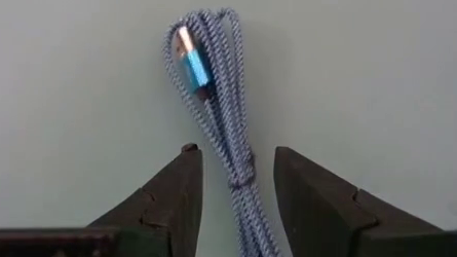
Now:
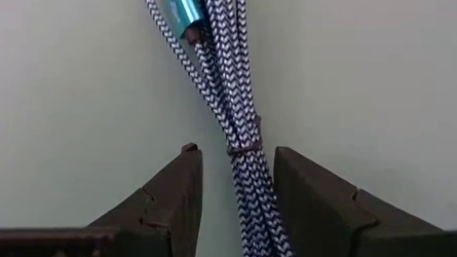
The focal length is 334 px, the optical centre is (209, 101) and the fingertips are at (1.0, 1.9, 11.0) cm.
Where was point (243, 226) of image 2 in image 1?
[240, 242]
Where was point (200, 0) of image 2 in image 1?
[208, 67]
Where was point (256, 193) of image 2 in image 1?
[249, 218]
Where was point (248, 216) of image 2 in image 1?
[242, 235]
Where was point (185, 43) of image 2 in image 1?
[196, 93]
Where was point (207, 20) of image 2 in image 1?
[213, 81]
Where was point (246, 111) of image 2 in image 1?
[244, 154]
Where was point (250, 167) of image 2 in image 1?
[245, 197]
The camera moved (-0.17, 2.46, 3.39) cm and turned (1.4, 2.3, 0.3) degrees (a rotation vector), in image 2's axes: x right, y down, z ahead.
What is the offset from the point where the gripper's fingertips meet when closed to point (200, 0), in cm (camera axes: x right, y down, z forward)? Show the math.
Match in image 1: (208, 67)
Lens distortion: small
With the camera's turn undone = (208, 67) rotated by (-1.4, -2.3, -0.3) degrees = (194, 75)
Parallax in y = 75 − 0 = 75 px
Pixels from centre = 75 − 101 = -26 px
Depth = (focal length × move down − pixels from centre × move ahead) ÷ parallax = (334 × 2.46 − (-26) × 3.39) ÷ 75 = (821.64 − (-88.14)) ÷ 75 = 909.78 ÷ 75 = 12.1 cm
Right of the camera = (x − centre x) × depth ÷ focal length = (200 − 209) × 12.1 ÷ 334 = -0.3 cm
Down from the camera = (y − centre y) × depth ÷ focal length = (0 − 101) × 12.1 ÷ 334 = -3.7 cm
From the fingertips = (right, down, depth) − fingertips = (-0.3, -3.7, 12.1) − (1.0, 1.9, 11.0) = (-1.3, -5.6, 1.1) cm
Between the fingers? no
